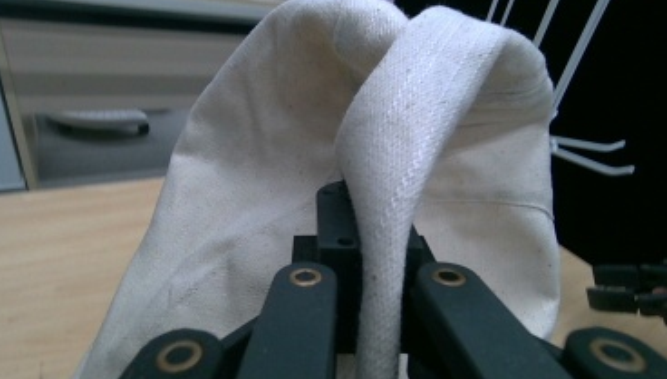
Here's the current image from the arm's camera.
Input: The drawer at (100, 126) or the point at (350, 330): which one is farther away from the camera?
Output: The drawer at (100, 126)
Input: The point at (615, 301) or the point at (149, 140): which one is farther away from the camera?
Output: The point at (149, 140)
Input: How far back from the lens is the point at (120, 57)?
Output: Approximately 125.9 centimetres
